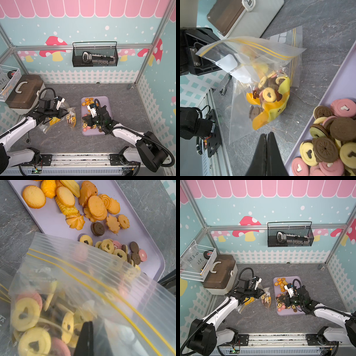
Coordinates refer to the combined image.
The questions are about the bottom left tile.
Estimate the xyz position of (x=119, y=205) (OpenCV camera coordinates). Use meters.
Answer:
(0.082, -0.152, 0.365)

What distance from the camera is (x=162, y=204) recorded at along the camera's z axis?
0.540 metres

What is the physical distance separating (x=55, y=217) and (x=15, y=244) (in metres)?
0.091

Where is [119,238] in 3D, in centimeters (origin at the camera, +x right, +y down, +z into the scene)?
(7.8, -7.0, 36.4)

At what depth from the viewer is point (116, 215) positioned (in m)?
0.378

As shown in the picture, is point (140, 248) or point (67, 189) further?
point (140, 248)

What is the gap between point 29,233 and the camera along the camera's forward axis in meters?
0.254

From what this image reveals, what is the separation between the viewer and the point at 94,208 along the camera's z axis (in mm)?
295

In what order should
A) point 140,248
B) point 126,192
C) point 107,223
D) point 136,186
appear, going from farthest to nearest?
point 136,186, point 126,192, point 140,248, point 107,223

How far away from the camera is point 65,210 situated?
274 millimetres

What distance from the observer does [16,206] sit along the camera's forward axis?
0.251 meters

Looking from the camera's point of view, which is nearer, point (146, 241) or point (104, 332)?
point (104, 332)

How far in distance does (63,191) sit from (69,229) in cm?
7.0

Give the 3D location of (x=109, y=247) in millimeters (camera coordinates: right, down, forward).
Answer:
(43, -39, 292)

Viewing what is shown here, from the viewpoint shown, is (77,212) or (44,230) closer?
(44,230)

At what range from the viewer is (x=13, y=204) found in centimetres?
24.9

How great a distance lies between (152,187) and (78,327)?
1.963ft

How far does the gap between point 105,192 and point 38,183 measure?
181 millimetres

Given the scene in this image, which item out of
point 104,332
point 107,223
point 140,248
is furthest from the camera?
point 140,248

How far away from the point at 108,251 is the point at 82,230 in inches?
2.83

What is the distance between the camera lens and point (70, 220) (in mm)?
290

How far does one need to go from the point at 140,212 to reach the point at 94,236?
0.216 m

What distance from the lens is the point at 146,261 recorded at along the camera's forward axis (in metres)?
0.400
